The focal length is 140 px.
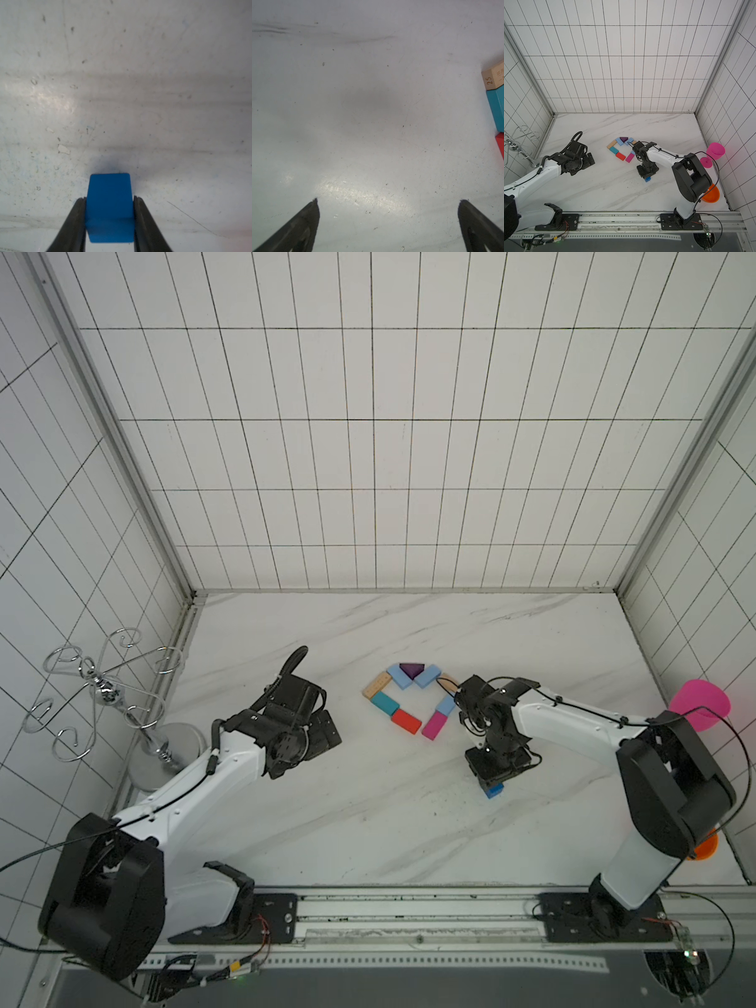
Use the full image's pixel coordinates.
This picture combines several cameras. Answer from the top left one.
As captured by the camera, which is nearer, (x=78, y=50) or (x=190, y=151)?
(x=78, y=50)

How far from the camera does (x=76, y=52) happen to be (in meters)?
0.063

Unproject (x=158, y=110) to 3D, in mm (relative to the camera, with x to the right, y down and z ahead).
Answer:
(18, -8, 81)

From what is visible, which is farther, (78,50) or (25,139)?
(25,139)

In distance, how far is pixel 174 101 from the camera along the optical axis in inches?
3.13

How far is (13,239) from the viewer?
14.6 centimetres

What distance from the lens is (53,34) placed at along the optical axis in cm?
5.9

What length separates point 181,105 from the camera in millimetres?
81

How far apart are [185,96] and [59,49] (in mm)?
66

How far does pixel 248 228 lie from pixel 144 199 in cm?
11.5

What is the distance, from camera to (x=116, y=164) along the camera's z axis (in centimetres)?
9.9

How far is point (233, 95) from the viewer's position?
0.081m

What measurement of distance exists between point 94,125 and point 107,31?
45 mm

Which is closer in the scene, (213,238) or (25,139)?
(25,139)

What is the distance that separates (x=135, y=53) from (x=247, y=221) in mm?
178

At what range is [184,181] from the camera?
0.112 metres

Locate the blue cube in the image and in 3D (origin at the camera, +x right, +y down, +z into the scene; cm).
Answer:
[109, 206], at (-1.0, 4.5, 8.3)

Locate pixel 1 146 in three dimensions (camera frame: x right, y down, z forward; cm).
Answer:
(-8.2, 1.3, 8.5)
